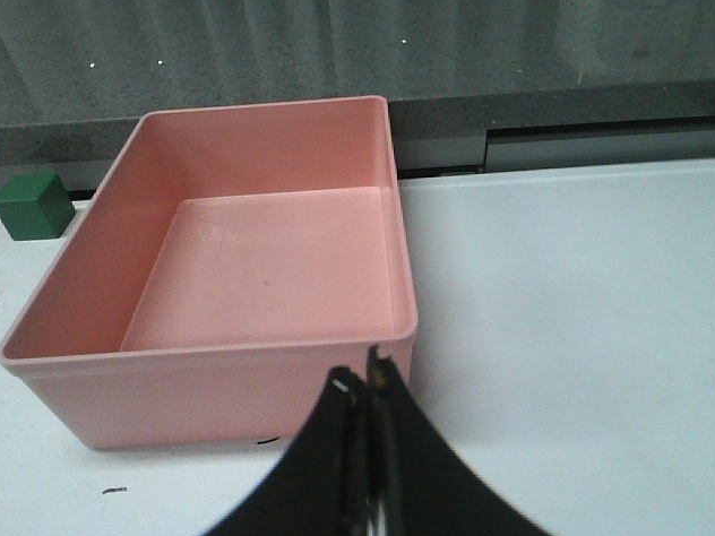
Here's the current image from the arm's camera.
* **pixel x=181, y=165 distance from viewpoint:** 57.0 centimetres
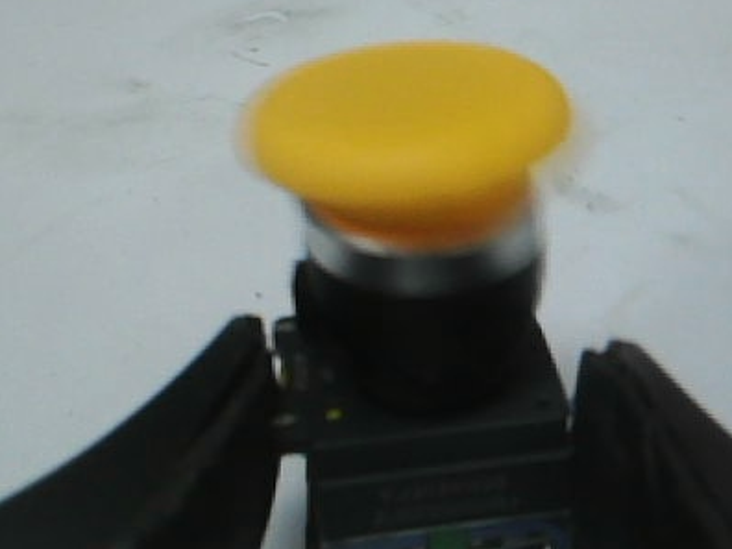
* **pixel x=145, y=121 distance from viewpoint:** 22.1 centimetres
